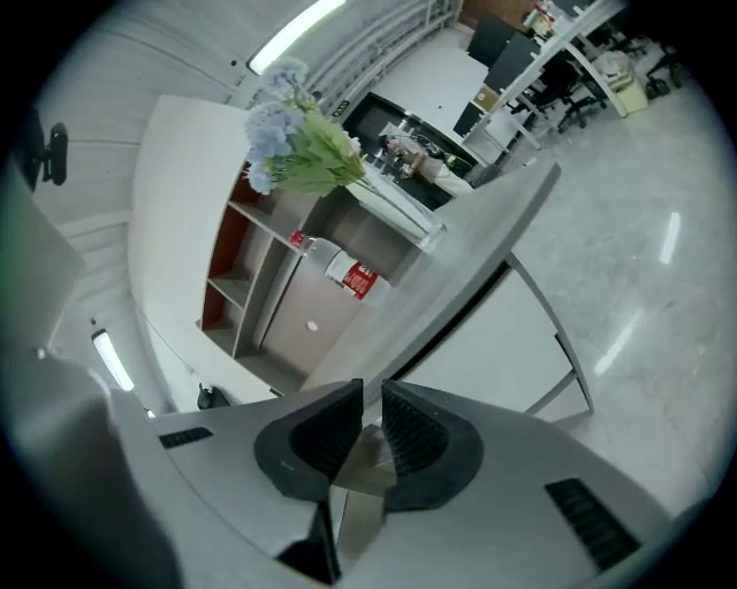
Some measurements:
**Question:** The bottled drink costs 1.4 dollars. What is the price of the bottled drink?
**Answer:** The bottled drink costs 1.4 dollars.

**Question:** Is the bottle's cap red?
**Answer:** Yes, the bottle has a red cap.

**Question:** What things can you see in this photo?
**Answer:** A gripper, a bottle, flowers in a clear vase, a table, shelves, ceiling lights, office chairs and a person.

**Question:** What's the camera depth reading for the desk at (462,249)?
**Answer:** About 0.160 m

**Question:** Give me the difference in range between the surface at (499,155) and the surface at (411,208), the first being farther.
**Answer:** About 1.933 m

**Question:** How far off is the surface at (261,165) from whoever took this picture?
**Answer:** About 0.153 m

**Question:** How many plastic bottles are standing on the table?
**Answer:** There is one plastic bottle on the table.

